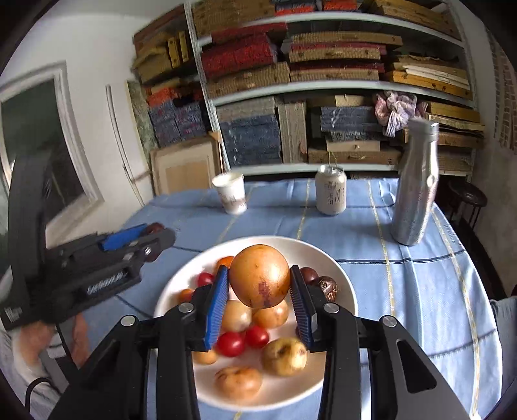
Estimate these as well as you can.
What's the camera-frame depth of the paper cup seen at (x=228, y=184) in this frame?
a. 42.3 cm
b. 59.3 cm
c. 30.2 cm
a. 42.3 cm
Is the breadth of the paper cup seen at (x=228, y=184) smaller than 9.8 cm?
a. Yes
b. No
a. Yes
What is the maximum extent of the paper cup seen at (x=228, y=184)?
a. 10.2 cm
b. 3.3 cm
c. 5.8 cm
a. 10.2 cm
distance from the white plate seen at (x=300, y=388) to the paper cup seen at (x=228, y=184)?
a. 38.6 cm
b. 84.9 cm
a. 38.6 cm
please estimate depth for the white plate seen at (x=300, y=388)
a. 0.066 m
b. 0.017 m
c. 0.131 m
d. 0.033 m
c. 0.131 m
